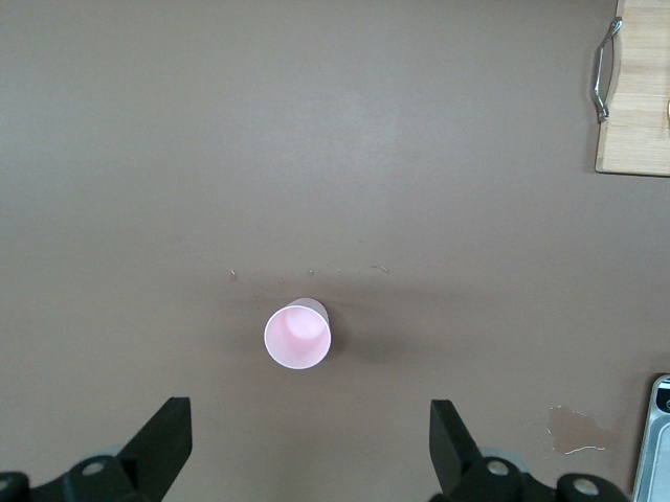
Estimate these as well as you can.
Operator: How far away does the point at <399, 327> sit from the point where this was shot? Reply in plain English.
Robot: Looking through the camera, the point at <399, 327> is about 543 millimetres away.
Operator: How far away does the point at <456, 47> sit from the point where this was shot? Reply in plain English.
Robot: Looking through the camera, the point at <456, 47> is about 488 millimetres away.
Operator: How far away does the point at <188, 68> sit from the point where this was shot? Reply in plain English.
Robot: Looking through the camera, the point at <188, 68> is about 505 millimetres away.
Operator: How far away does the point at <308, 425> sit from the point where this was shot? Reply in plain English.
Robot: Looking through the camera, the point at <308, 425> is about 569 millimetres away.
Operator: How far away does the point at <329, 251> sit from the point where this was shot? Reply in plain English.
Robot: Looking through the camera, the point at <329, 251> is about 532 millimetres away.
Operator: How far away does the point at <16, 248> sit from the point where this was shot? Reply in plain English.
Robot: Looking through the camera, the point at <16, 248> is about 551 millimetres away.
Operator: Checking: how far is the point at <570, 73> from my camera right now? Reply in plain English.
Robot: From the viewpoint of this photo, the point at <570, 73> is 487 millimetres away.
